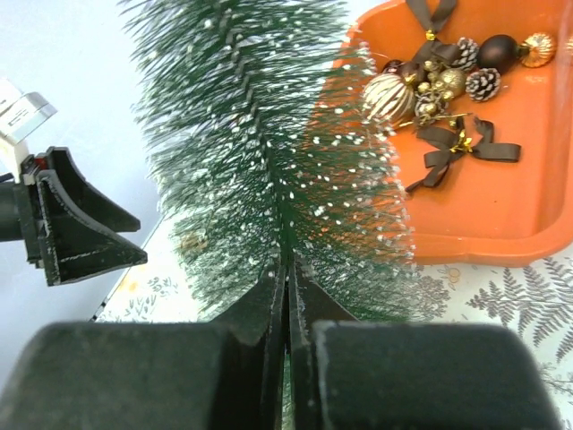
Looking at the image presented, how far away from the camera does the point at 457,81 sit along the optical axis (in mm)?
451

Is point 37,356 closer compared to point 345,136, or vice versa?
point 37,356

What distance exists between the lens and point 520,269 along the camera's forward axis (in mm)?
339

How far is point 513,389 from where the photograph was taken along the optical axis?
0.030 m

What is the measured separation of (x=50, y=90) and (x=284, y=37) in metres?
0.644

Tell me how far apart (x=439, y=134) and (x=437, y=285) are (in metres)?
0.191

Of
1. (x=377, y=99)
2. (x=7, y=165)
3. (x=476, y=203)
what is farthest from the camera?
(x=377, y=99)

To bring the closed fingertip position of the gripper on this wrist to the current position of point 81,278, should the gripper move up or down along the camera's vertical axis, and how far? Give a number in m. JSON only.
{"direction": "down", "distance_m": 0.034}

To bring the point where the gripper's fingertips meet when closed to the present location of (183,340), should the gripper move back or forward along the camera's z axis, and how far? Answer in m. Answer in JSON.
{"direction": "back", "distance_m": 0.115}

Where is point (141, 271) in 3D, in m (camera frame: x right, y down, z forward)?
(-0.283, 0.101, 0.668)

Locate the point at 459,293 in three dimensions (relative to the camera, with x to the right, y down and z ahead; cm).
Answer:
(17.4, 7.6, 35.6)

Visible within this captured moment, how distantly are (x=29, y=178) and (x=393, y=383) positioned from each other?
1.163 ft

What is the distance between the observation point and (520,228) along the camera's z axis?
352mm

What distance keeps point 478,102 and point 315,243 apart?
409mm

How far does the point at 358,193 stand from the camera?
152mm

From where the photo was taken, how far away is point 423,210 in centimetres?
41.7

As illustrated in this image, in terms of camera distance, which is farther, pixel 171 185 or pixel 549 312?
pixel 549 312

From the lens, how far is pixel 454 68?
45.8cm

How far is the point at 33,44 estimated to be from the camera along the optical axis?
0.576 m

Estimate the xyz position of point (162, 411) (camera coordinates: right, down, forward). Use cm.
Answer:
(-1.1, 1.6, 3.0)

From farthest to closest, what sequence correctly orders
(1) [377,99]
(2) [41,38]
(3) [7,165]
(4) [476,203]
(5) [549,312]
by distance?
1. (2) [41,38]
2. (1) [377,99]
3. (4) [476,203]
4. (5) [549,312]
5. (3) [7,165]

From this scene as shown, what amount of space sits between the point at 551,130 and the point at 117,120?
27.96 inches

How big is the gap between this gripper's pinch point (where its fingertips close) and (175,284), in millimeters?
497

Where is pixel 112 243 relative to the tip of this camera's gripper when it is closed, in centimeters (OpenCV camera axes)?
(-16.6, 0.4, 18.0)

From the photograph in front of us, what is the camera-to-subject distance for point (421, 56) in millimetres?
472

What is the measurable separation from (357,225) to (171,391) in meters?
0.129

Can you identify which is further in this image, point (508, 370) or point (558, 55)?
point (558, 55)
